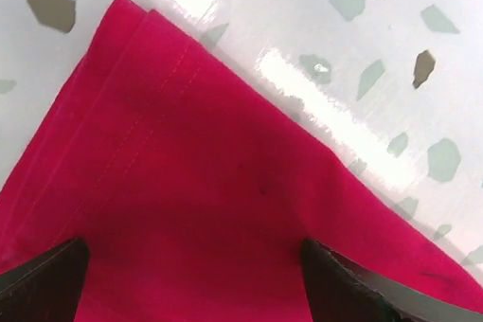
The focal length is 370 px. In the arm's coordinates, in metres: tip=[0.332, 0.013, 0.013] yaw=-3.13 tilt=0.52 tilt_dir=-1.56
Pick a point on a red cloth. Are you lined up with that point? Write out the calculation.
Red cloth: pixel (192, 187)
Where the gripper would land: (192, 246)
Offset right in the image ≈ 0.000 m
Offset up in the image ≈ 0.026 m
Image right, in the arm's axes = (cos(yaw), sin(yaw)) = (cos(-3.13), sin(-3.13)) = (-1.000, -0.012)
Image up, in the arm's axes = (-sin(yaw), cos(yaw)) = (0.012, -1.000)
Move = offset right × image right + offset up × image up = 0.000 × (-1.000, -0.012) + 0.026 × (0.012, -1.000) = (0.000, -0.026) m
Goal = tip + move = (0.332, 0.013) + (0.000, -0.026) = (0.332, -0.013) m
Length of the move = √(0.000² + (-0.026)²) = 0.026 m
Lined up (within 0.02 m)? 0.026 ≥ 0.02, so no
